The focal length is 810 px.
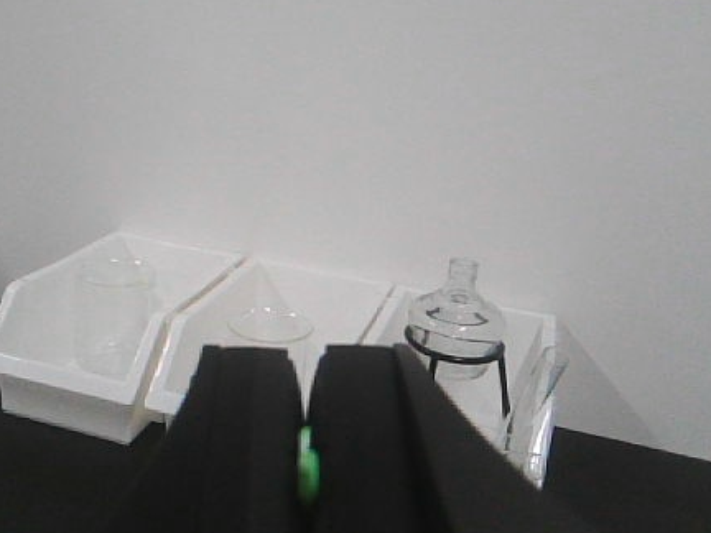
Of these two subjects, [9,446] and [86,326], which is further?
[86,326]

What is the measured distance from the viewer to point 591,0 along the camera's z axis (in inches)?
27.89

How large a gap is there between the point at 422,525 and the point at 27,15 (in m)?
0.888

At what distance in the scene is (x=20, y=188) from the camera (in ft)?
2.983

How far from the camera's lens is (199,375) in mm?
111

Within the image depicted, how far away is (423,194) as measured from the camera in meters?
0.799

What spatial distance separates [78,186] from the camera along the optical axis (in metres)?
0.890

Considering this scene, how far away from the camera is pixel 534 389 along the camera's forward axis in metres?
0.662

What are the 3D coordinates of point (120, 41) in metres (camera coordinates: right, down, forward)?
(-0.246, -0.235, 0.825)

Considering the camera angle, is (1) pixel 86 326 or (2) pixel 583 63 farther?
(1) pixel 86 326

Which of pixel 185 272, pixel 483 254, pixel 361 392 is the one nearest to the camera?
pixel 361 392

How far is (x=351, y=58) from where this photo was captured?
77.4cm

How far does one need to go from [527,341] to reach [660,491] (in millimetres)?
165

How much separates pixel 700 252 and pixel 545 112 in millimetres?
184

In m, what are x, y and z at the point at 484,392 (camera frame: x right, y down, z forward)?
(0.105, 0.103, 0.692)

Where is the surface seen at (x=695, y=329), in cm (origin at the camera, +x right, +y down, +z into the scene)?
(30.8, 5.6, 77.6)

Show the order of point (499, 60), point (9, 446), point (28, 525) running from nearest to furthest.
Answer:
point (28, 525) < point (9, 446) < point (499, 60)

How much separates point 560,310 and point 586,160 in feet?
0.483

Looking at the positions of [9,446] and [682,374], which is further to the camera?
[682,374]

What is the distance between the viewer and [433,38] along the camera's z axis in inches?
29.52

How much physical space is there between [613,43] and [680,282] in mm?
225

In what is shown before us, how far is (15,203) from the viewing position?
3.006 feet

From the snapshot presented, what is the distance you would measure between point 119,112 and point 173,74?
0.257 ft
